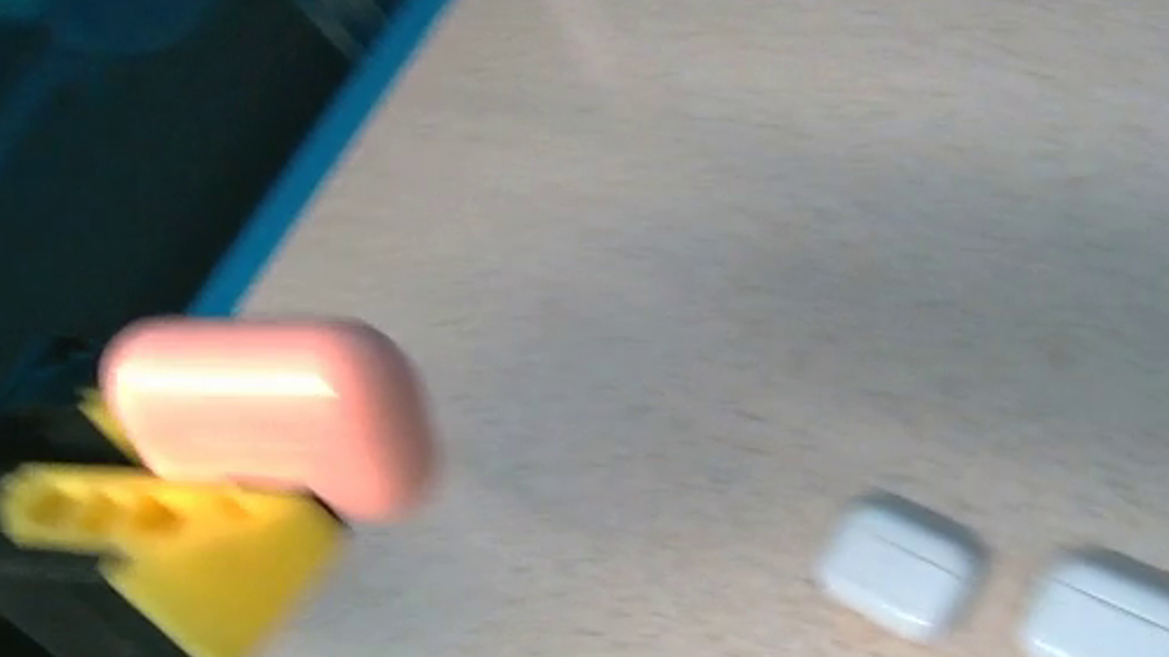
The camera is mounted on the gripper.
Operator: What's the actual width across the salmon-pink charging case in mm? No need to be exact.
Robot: 30 mm
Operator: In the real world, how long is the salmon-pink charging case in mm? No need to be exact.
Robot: 58 mm
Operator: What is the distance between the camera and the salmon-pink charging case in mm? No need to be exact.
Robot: 160 mm
